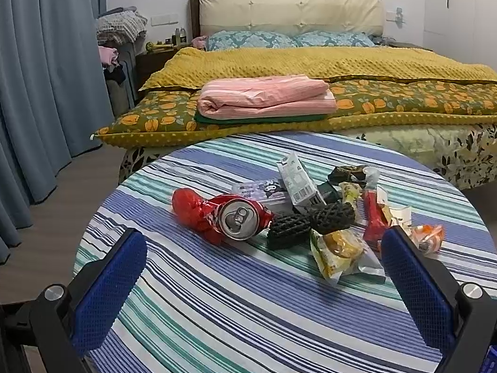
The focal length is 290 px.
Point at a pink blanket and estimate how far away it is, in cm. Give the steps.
Position in the image: (292, 95)
Opposite edges: (198, 100), (332, 94)
Span in the image = √((332 − 198)² + (100 − 94)²) = 134 px
Real span ≈ 33.8 cm
Depth = focal length × real span ÷ span in the image = 290 × 33.8 ÷ 134 = 73.1 cm
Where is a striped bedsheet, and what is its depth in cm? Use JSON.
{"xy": [242, 333], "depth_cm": 26.9}
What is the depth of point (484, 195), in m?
1.125
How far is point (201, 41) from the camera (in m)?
2.223
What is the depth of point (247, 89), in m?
0.752
